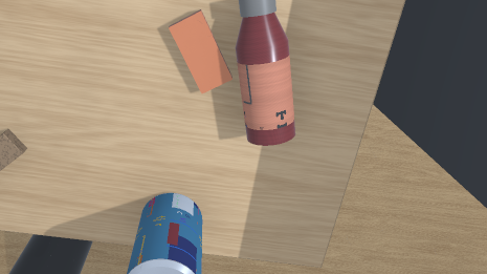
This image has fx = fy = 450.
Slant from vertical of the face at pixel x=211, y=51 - 89 degrees
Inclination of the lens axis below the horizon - 68 degrees
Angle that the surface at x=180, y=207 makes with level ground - 90 degrees
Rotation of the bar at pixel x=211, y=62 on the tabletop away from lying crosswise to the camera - 66 degrees
